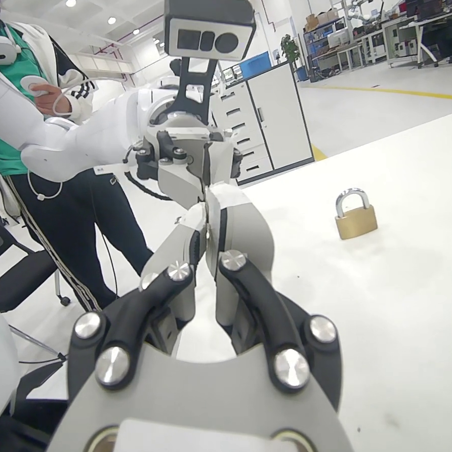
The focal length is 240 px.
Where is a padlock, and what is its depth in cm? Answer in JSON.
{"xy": [357, 215], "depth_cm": 28.6}
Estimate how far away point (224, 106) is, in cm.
191.0
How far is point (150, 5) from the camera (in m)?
5.374
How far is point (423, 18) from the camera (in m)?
3.549
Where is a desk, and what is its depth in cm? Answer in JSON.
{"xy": [425, 275], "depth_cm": 21.2}
